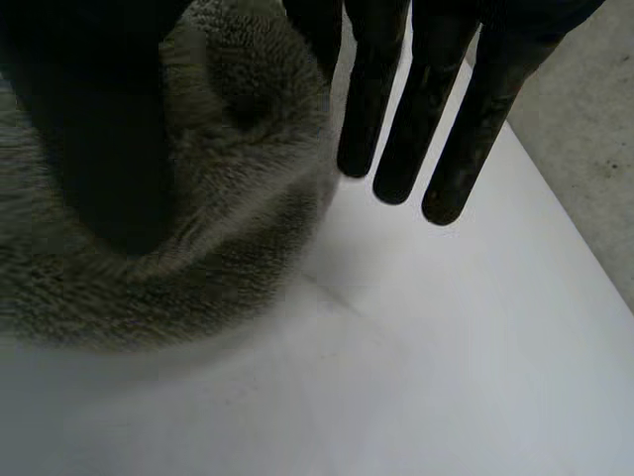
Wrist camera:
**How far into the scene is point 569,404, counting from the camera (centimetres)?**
About 28.8 cm.

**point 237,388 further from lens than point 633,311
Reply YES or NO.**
NO

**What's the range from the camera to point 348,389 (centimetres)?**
Its depth is about 17.7 cm.

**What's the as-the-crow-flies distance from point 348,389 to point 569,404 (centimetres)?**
Approximately 21.4 cm.

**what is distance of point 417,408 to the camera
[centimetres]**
It's about 19.6 cm away.

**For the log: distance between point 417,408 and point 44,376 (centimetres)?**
They're about 16.2 cm apart.

